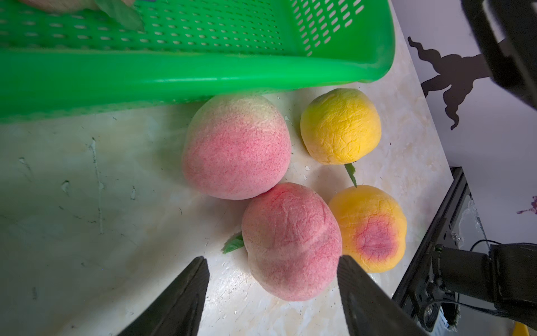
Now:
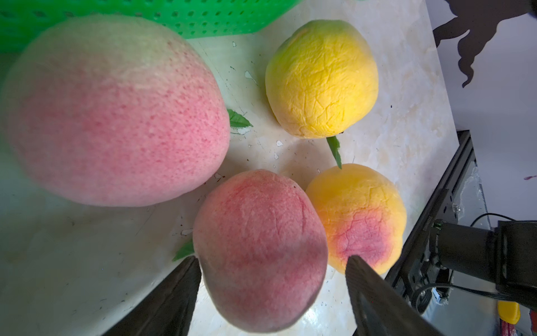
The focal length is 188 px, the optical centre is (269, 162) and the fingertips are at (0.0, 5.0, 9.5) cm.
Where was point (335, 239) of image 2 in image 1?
[355, 237]
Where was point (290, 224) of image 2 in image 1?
[315, 216]
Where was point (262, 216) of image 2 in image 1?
[297, 210]
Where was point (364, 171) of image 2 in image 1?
[373, 189]
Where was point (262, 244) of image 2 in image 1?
[299, 229]
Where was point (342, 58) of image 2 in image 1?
[358, 113]
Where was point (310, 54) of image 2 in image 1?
[338, 110]
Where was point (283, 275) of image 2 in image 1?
[313, 250]
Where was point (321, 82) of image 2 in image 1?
[345, 127]
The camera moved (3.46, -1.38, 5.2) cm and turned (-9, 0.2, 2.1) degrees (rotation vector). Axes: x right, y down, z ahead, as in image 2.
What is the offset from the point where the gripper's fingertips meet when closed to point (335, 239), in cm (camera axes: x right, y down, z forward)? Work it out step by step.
In image 1: (355, 237)
Lens distortion: small
Corrected for the turn = (355, 237) rotated by (9, -0.2, -2.1) degrees = (352, 201)
Shift in y = 201 - 239 = -38 px
Pixels from centre = 201 - 162 = 39 px
Depth = (focal length × move down - pixels from centre × move ahead) / shift = (188 × (-1.38) - 39 × 5.2) / (-38) = (-259.44 - 202.8) / (-38) = -462.24 / (-38) = 12.2 cm
Right of the camera ≈ 4.3 cm
Down from the camera ≈ 4.7 cm
Offset = (right, down, depth) - fingertips = (4.3, 4.7, 12.2) - (0.0, 5.0, 9.5) = (4.3, -0.3, 2.7) cm
Between the fingers? no
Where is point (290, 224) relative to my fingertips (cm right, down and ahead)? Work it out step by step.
In image 1: (315, 216)
Lens distortion: small
Corrected for the turn = (315, 216) rotated by (9, -0.2, -2.1) degrees = (314, 184)
Shift in y = 184 - 224 = -40 px
Pixels from centre = 184 - 162 = 22 px
Depth = (focal length × move down - pixels from centre × move ahead) / shift = (188 × (-1.38) - 22 × 5.2) / (-40) = (-259.44 - 114.4) / (-40) = -373.84 / (-40) = 9.3 cm
Right of the camera ≈ 1.0 cm
Down from the camera ≈ 2.9 cm
Offset = (right, down, depth) - fingertips = (1.0, 2.9, 9.3) - (0.0, 5.0, 9.5) = (1.0, -2.1, -0.2) cm
Between the fingers? no
